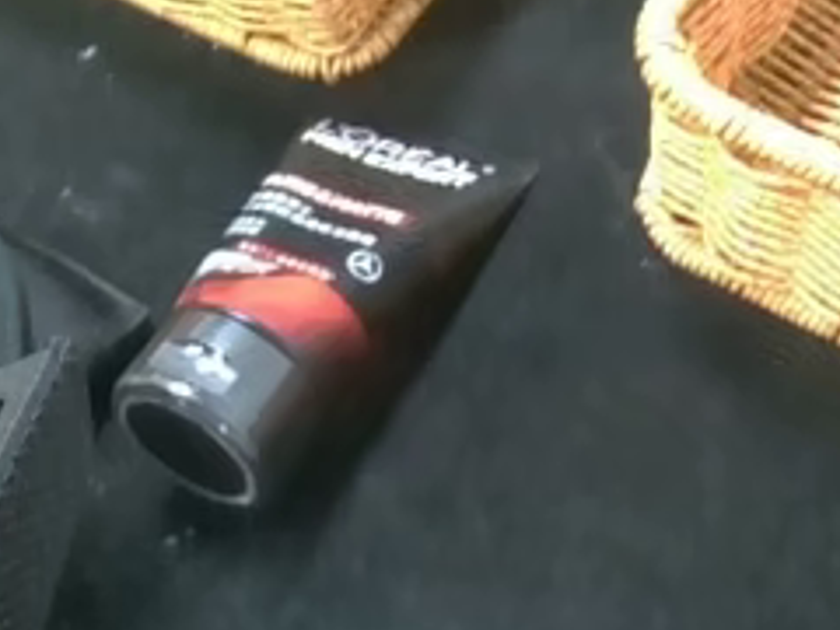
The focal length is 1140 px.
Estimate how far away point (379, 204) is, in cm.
31.5
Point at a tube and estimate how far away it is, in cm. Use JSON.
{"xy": [327, 288], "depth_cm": 29.0}
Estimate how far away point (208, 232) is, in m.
0.346
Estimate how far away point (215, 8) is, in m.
0.359
